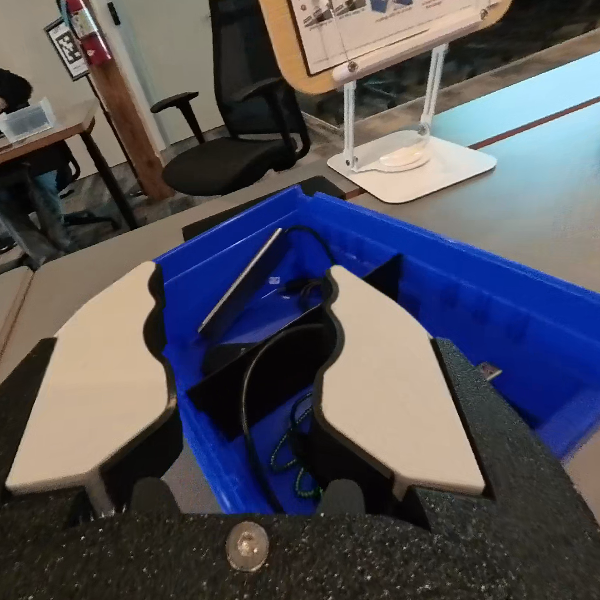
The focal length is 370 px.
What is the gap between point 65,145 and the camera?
1.510 meters

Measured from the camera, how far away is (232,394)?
263mm

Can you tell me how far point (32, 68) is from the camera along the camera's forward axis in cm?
276.8

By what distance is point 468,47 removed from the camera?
10.432 feet

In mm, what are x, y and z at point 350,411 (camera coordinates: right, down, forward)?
(9, 22, 74)

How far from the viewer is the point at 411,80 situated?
10.552 ft

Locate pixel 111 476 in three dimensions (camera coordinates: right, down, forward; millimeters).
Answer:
(-32, 30, 58)

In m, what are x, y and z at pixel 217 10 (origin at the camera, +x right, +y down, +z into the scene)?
(-0.363, -1.249, 1.516)

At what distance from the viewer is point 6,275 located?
56.7 centimetres

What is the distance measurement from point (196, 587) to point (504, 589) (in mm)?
38

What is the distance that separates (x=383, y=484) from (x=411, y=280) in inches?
10.12

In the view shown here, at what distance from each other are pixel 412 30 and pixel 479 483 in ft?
1.852

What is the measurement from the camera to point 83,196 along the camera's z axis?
9.878ft

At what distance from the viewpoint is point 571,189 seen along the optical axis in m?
0.465

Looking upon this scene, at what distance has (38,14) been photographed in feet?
8.537

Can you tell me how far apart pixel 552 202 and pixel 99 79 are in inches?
94.42

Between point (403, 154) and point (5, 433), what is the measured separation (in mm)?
637
